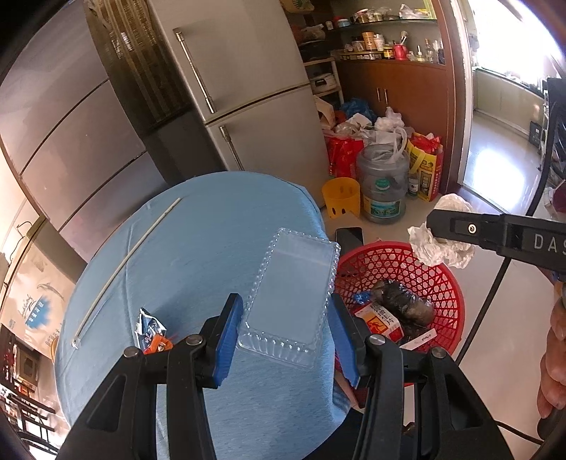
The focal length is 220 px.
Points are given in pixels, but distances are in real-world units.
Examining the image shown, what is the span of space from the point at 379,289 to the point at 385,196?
749 millimetres

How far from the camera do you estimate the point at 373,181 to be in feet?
3.02

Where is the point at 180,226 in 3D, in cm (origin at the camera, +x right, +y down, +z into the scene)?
(-25.3, -4.0, 49.5)

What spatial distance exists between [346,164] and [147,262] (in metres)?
0.98

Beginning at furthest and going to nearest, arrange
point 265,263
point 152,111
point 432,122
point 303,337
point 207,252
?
1. point 152,111
2. point 432,122
3. point 207,252
4. point 265,263
5. point 303,337

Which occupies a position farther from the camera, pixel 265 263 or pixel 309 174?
pixel 309 174

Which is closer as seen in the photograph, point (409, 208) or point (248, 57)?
point (248, 57)

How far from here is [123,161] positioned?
24.01 inches

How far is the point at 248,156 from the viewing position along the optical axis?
869 mm

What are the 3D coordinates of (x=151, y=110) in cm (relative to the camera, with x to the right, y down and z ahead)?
(-87.7, -88.1, 105.1)

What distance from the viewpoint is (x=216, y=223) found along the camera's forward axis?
17.74 inches

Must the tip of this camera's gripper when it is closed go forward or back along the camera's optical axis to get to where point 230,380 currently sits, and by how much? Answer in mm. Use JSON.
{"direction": "forward", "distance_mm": 98}

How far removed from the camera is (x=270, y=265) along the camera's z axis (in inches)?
4.81

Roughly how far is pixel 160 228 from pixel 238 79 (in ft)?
2.08

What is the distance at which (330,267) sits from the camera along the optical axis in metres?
0.12

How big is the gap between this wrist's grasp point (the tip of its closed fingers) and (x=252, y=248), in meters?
0.25

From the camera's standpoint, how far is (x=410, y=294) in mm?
304

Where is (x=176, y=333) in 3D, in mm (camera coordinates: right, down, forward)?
(-168, 144, 294)

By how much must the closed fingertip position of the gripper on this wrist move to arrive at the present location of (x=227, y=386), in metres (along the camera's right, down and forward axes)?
(-0.069, 0.144, 0.092)

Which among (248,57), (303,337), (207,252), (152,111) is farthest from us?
(152,111)

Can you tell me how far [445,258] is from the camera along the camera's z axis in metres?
0.12

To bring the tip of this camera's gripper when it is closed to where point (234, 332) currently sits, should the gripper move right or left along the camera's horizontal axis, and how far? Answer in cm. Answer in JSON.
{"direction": "left", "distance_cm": 2.3}

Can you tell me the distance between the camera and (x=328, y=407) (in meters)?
0.19

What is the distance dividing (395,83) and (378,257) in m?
1.17

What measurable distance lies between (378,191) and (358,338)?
99.3cm

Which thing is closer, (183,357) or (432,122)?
(183,357)

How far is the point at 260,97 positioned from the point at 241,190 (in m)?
0.52
